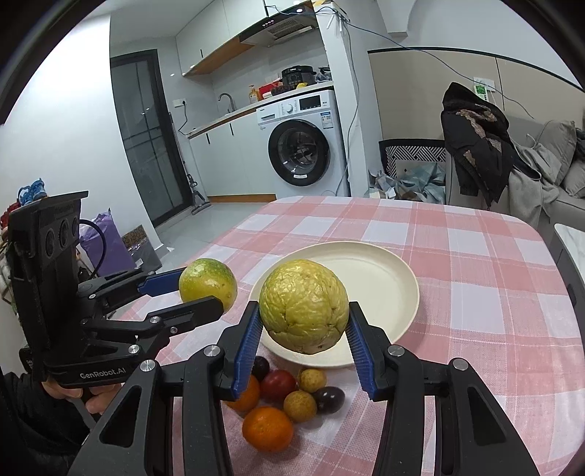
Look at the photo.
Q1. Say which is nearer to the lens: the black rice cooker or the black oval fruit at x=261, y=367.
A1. black oval fruit

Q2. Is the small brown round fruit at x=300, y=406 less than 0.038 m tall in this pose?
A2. yes

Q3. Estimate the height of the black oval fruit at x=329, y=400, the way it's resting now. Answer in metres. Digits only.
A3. 0.02

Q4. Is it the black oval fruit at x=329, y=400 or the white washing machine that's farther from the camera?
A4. white washing machine

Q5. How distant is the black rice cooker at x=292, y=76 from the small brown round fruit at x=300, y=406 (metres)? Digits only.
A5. 1.94

